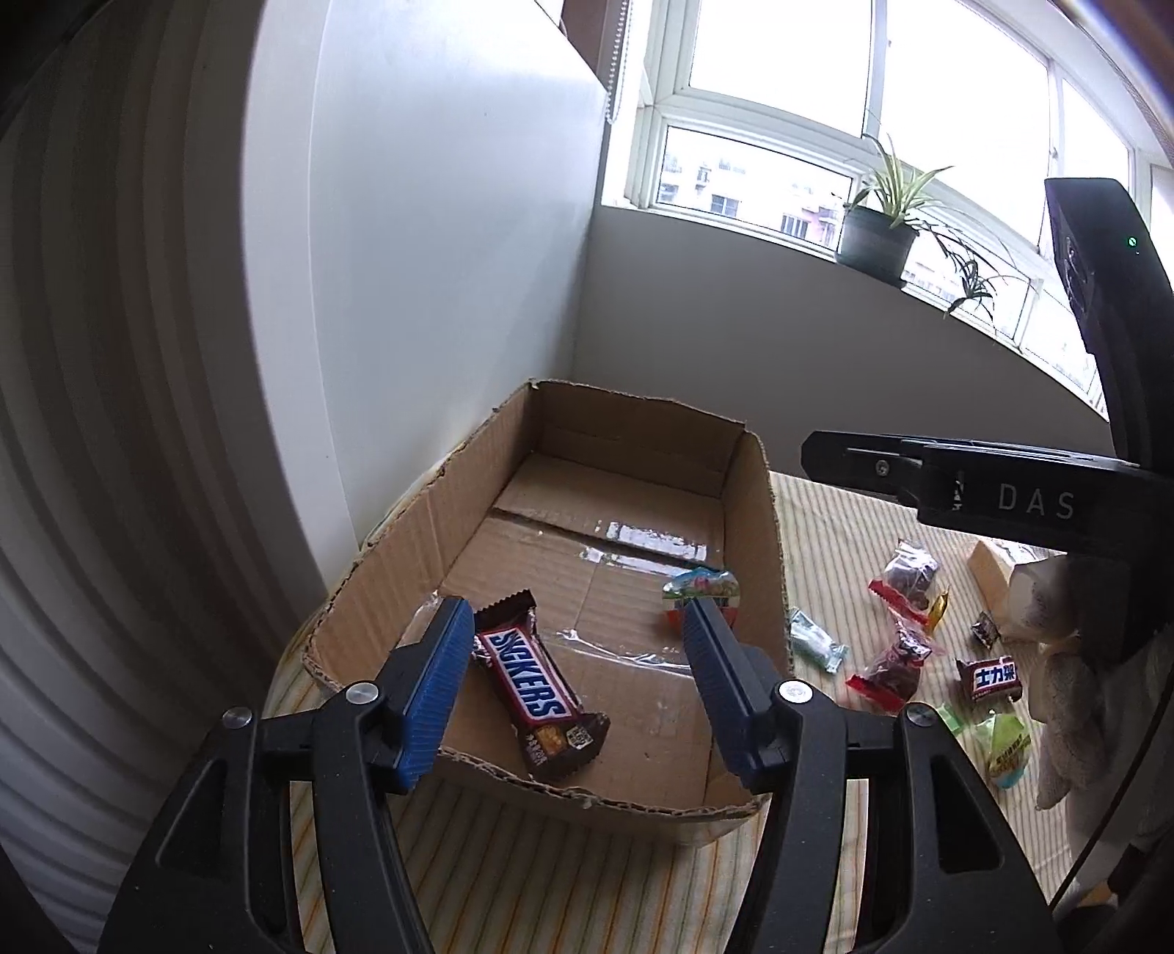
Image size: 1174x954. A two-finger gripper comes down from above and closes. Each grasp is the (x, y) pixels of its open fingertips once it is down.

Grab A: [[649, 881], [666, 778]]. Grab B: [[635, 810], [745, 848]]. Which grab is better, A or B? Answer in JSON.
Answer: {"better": "A", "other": "finger_hits_object"}

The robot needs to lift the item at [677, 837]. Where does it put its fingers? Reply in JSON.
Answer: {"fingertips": [[571, 853], [588, 784]]}

